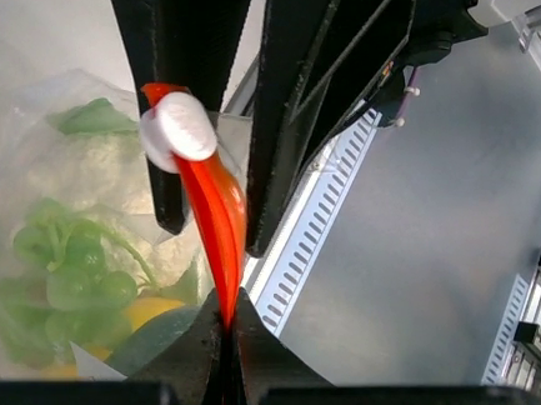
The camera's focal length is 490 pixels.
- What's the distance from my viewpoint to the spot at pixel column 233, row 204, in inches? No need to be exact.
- 5 inches
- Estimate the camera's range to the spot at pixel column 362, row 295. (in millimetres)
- 518 millimetres
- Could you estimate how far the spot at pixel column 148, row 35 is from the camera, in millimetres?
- 114 millimetres
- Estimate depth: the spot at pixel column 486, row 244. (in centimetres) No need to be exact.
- 66 centimetres
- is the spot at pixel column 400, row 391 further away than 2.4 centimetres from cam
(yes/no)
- yes
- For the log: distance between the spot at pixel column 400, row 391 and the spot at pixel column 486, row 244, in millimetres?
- 687 millimetres
